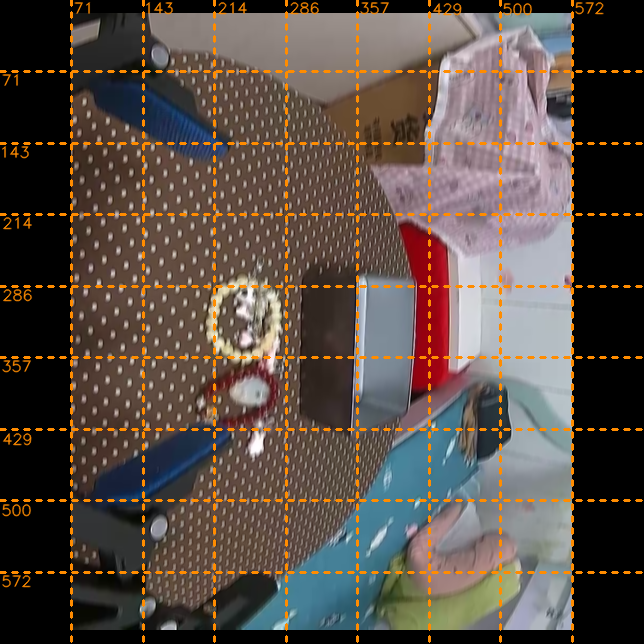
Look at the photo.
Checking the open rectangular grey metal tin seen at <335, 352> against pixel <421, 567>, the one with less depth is the open rectangular grey metal tin seen at <335, 352>.
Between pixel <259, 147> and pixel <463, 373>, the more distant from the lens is pixel <463, 373>.
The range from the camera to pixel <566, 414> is 124.0cm.
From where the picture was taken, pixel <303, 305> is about 31.3cm away.
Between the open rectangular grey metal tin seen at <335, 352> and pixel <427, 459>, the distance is 110.4cm.
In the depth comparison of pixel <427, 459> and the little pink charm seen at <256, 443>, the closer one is the little pink charm seen at <256, 443>.
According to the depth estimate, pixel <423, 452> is 114.1cm from the camera.
